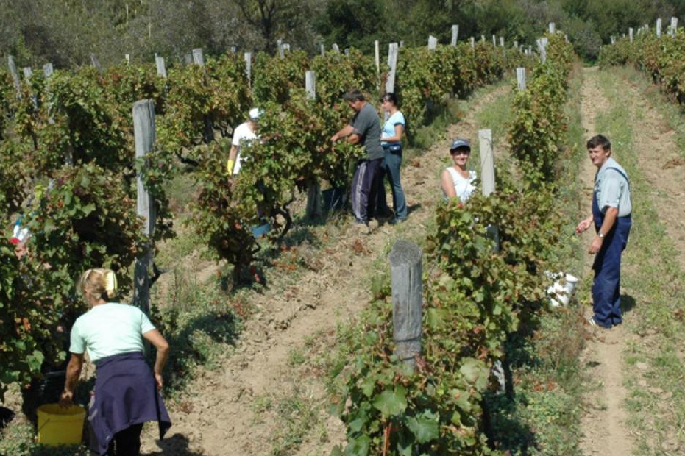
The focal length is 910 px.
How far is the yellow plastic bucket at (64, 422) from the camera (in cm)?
569.5
